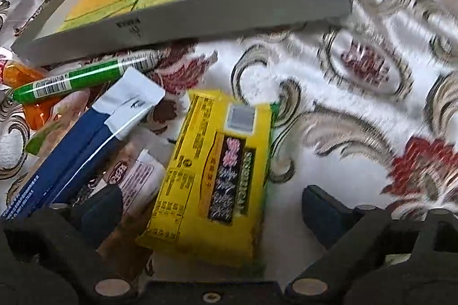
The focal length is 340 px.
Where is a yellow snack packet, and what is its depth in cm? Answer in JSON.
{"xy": [206, 214], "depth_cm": 15.2}
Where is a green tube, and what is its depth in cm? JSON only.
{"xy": [99, 72], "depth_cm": 26.8}
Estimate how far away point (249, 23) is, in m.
0.230
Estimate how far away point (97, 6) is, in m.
0.388
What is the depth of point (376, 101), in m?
0.175
